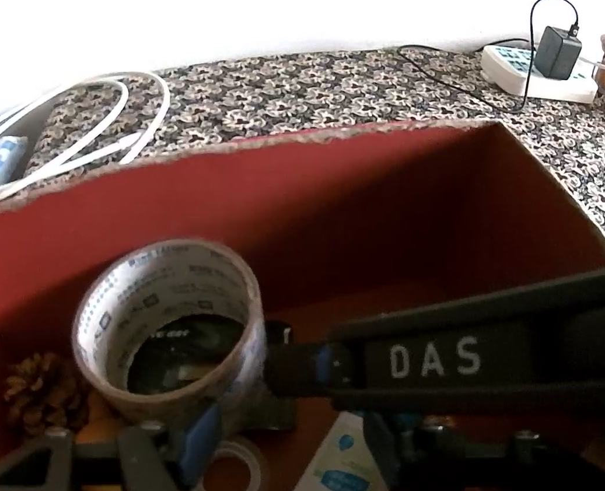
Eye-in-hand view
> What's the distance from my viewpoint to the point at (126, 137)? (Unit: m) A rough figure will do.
about 0.36 m
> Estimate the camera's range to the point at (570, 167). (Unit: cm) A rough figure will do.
about 39 cm
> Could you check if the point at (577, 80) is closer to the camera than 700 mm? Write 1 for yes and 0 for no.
1
